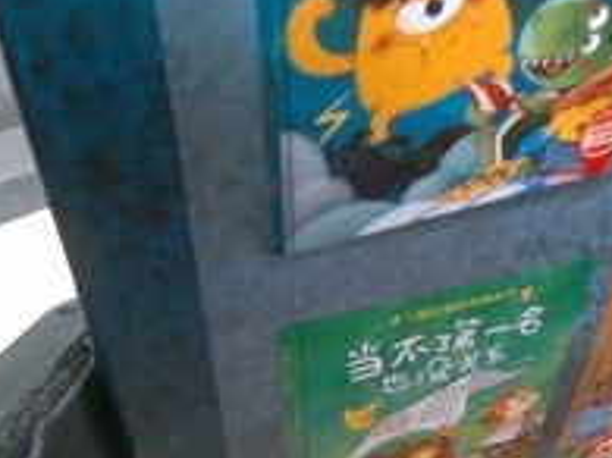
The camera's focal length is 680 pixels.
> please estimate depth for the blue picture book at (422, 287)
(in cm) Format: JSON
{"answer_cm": 7.6}
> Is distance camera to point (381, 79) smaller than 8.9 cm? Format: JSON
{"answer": true}
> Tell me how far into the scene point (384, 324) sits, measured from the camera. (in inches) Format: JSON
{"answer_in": 3.0}
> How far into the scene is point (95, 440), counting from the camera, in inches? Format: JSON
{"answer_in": 3.0}
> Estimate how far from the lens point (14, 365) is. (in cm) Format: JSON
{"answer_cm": 7.3}
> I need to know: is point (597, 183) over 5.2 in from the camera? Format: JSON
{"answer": false}
